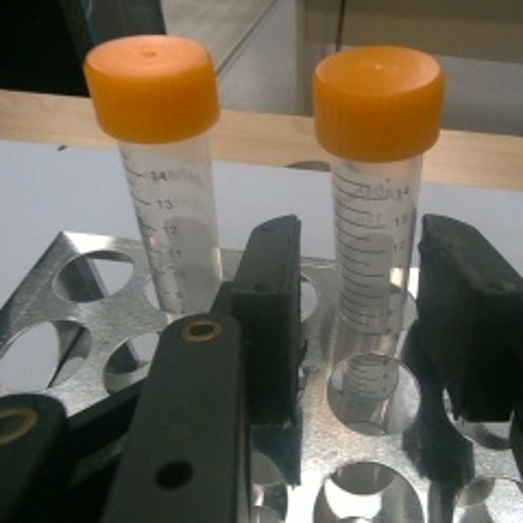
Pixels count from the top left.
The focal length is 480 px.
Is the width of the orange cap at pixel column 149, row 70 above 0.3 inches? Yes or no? yes
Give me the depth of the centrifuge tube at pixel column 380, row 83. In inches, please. about 2.5 inches
